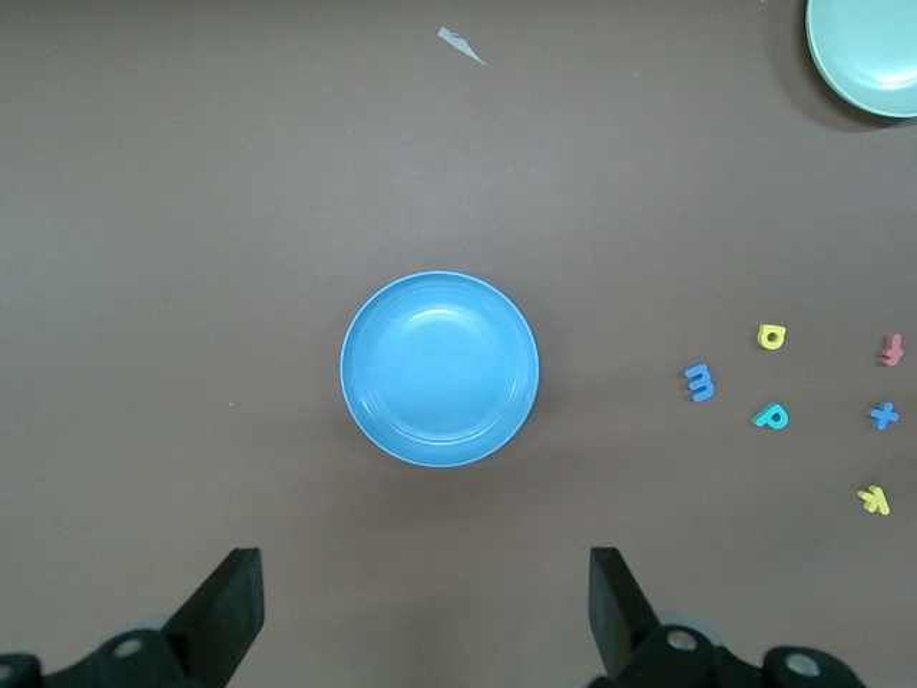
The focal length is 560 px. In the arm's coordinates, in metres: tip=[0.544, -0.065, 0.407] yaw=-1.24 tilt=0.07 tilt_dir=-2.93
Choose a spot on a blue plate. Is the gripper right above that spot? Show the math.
Blue plate: at (440, 367)
Spot straight below the gripper: (456, 349)
Offset right in the image ~ -0.016 m
Offset up in the image ~ -0.019 m
Image right, in the arm's axes = (cos(yaw), sin(yaw)) = (cos(-1.24), sin(-1.24)) = (0.325, -0.946)
Image up, in the arm's axes = (-sin(yaw), cos(yaw)) = (0.946, 0.325)
Move = offset right * image right + offset up * image up = -0.016 * (0.325, -0.946) + (-0.019) * (0.946, 0.325) = (-0.023, 0.009) m
New position = tip + move = (0.544, -0.065) + (-0.023, 0.009) = (0.521, -0.056) m
Distance to move = sqrt((-0.023)**2 + 0.009**2) = 0.025 m
Lined up (within 0.02 m)? 0.025 >= 0.02, so no
